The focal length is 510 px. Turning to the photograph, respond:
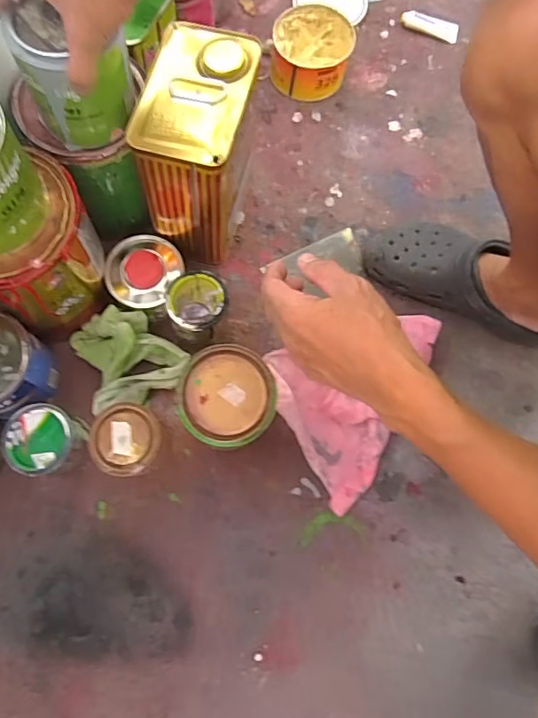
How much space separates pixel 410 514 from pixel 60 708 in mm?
453

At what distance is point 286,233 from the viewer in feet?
2.413

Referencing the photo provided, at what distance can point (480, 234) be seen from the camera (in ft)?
2.511

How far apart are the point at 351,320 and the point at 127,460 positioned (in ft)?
0.924

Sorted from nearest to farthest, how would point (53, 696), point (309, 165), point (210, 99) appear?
point (210, 99)
point (53, 696)
point (309, 165)

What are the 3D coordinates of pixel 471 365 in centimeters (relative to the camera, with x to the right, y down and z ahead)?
(26.4, 0.1, 71.6)

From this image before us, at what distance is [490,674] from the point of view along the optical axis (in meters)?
0.646

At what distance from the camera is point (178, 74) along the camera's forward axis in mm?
495

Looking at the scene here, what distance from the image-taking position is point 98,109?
481 millimetres

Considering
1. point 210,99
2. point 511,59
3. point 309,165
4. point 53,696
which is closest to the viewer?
point 511,59

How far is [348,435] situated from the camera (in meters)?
0.678

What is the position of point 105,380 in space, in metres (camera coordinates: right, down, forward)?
(-0.212, 0.023, 0.644)

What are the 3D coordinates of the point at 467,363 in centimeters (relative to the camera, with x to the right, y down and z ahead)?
(25.9, -0.1, 71.5)

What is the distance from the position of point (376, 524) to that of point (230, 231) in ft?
1.409

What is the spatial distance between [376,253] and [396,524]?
0.343 metres

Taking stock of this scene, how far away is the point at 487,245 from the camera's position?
0.671 m

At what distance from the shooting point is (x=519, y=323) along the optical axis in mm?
682

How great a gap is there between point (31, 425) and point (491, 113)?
522 millimetres

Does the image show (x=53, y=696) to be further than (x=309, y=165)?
No

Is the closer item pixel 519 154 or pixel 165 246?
pixel 519 154

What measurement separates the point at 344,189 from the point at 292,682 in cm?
63.2

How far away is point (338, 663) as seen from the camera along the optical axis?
62.4 cm

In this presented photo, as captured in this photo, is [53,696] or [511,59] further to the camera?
[53,696]
